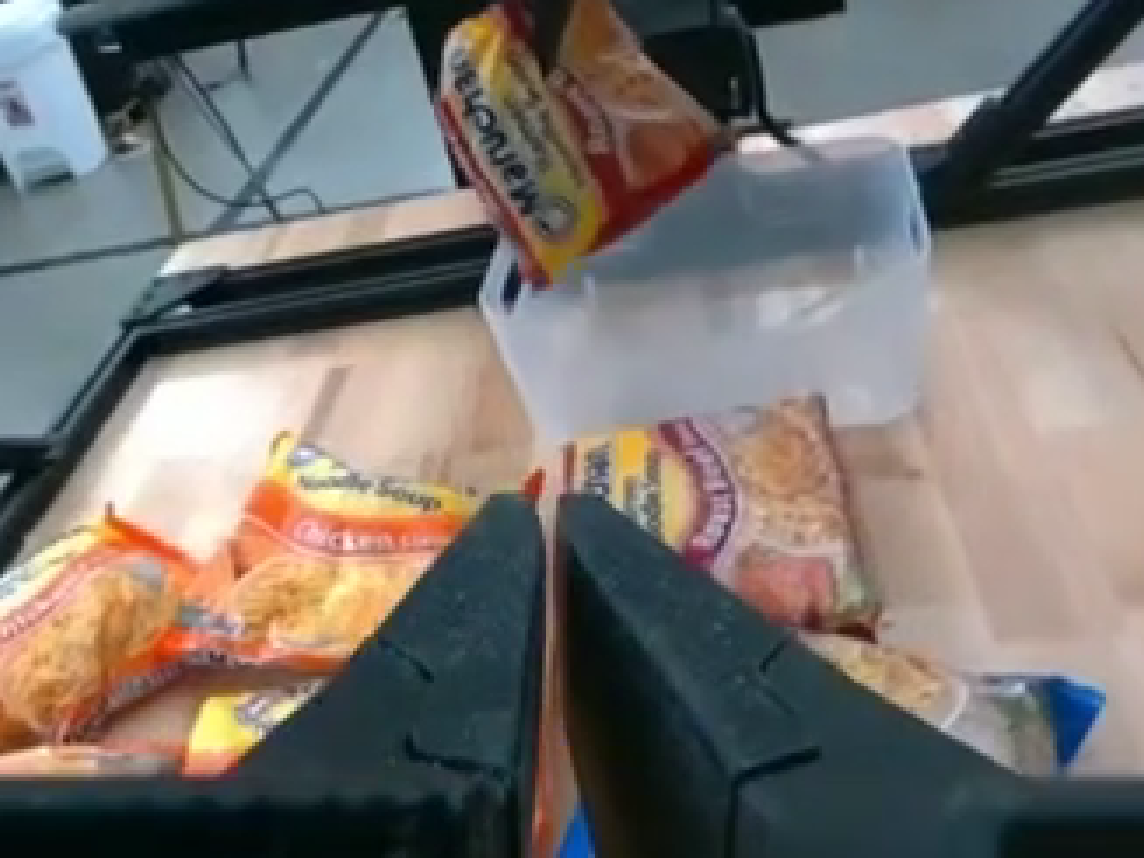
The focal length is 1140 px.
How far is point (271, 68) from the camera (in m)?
4.227
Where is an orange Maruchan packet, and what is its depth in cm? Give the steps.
Location: (578, 138)
Edges: (497, 3), (636, 222)
Size in the image = sqrt((636 - 497)^2 + (222 - 3)^2) = 259 px
Physical size ≈ 11.3 cm
Distance = focal length * physical size / size in the image = 1140 * 11.3 / 259 = 49.7 cm
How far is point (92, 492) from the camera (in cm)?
61.8
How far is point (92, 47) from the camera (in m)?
1.130
